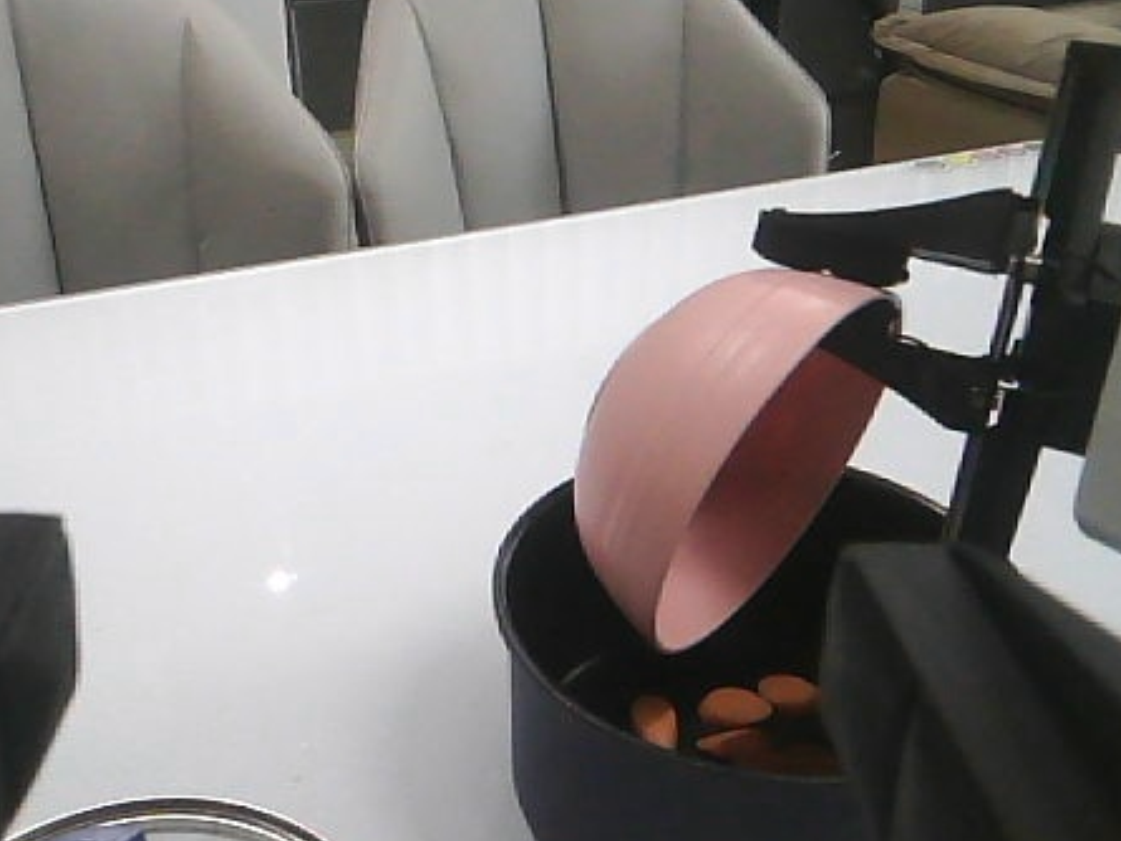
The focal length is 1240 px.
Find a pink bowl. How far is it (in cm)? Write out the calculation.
Pixel: (724, 424)
Edge pixels: (612, 597), (821, 275)
Size in the image = √((821 - 612)² + (597 - 275)²) = 384 px
Physical size ≈ 11.6 cm
Distance from the camera = focal length × physical size / size in the image = 1240 × 11.6 / 384 = 37.5 cm
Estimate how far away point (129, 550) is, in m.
0.580
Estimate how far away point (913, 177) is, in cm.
98.8
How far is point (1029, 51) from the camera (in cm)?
153.8
